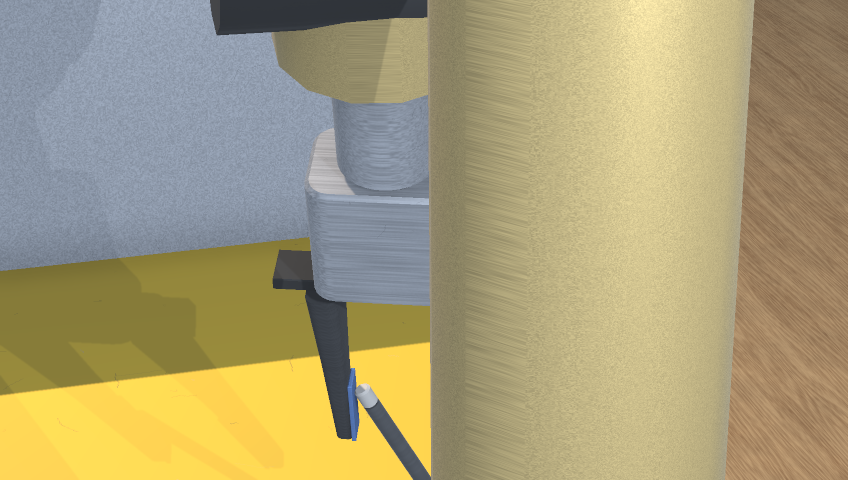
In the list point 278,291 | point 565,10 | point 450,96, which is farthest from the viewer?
point 278,291

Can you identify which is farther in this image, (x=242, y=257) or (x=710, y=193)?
(x=242, y=257)

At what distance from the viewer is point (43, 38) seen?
4.448 feet

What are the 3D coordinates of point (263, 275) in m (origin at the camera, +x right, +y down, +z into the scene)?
(-0.115, 0.025, 1.406)

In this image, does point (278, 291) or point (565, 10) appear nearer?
point (565, 10)

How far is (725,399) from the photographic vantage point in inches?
20.30

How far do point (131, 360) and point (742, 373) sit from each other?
1791 mm

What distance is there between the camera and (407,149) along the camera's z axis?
0.74m

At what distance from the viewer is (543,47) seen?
1.476 ft

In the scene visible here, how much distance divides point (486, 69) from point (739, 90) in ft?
0.21

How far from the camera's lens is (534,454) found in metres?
0.49

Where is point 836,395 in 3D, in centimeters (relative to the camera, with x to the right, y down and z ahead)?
(60.6, 22.9, 287.8)

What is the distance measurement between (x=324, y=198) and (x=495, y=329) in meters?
0.28

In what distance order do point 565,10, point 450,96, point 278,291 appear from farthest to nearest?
point 278,291 → point 450,96 → point 565,10

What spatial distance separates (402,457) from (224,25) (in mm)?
289

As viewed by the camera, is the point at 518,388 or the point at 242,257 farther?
the point at 242,257

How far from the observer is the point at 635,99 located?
0.45m

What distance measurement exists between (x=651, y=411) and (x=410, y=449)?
403 mm

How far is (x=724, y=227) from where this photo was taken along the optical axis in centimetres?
48.5

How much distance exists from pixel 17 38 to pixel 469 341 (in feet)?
3.03

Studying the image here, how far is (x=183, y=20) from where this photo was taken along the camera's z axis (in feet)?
4.51

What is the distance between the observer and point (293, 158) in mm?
1439

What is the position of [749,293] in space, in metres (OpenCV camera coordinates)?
(0.531, 0.087, 3.195)
